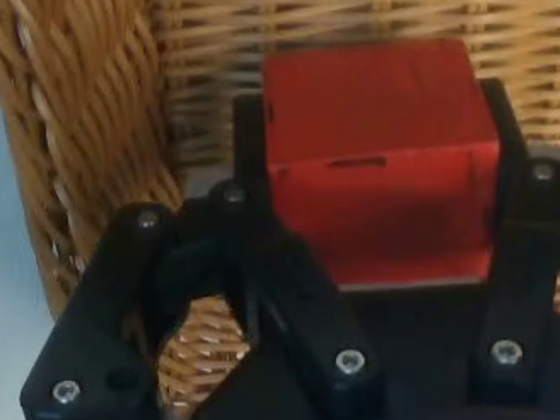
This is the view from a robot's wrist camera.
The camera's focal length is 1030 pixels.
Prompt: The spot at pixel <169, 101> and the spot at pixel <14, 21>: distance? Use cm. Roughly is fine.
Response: Roughly 8 cm.

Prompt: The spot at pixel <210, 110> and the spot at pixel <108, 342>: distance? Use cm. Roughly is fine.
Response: Roughly 14 cm.

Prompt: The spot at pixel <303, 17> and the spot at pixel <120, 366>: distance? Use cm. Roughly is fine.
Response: Roughly 15 cm.

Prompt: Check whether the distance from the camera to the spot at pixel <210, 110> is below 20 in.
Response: yep

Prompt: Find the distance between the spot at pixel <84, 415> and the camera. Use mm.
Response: 146 mm, roughly.

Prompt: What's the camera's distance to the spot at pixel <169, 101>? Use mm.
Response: The spot at pixel <169, 101> sits about 289 mm away.

